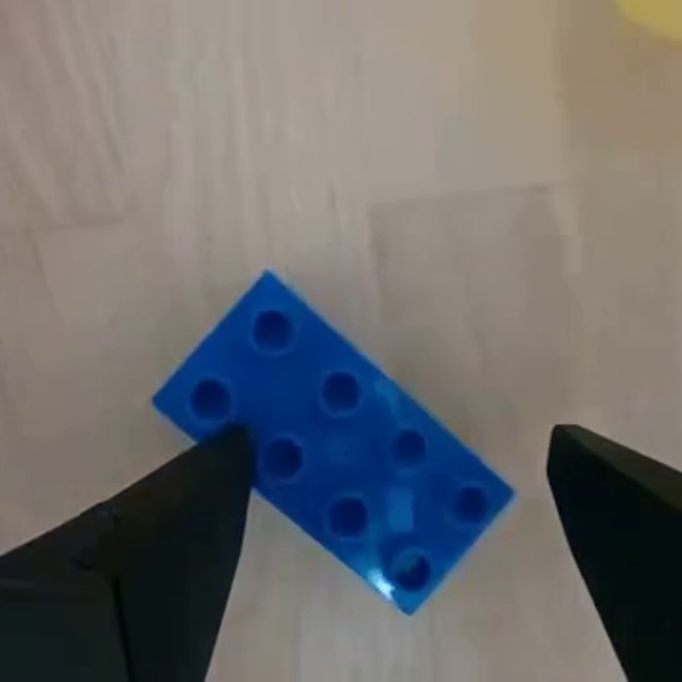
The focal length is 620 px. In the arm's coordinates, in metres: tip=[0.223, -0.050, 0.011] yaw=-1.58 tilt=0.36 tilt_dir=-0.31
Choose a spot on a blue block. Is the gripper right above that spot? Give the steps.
Blue block: at (334, 440)
Where the gripper would land: (398, 448)
Offset right in the image ≈ -0.012 m
Offset up in the image ≈ 0.001 m
Image right, in the arm's axes = (cos(yaw), sin(yaw)) = (cos(-1.58), sin(-1.58)) = (-0.009, -1.000)
Image up, in the arm's axes = (-sin(yaw), cos(yaw)) = (1.000, -0.009)
Move = offset right · image right + offset up · image up = -0.012 · (-0.009, -1.000) + 0.001 · (1.000, -0.009) = (0.001, 0.012) m
Target = tip + move = (0.223, -0.050) + (0.001, 0.012) = (0.224, -0.038) m
Length of the move = √(0.001² + 0.012²) = 0.012 m
Lined up (within 0.02 m)? 0.012 < 0.02, so yes
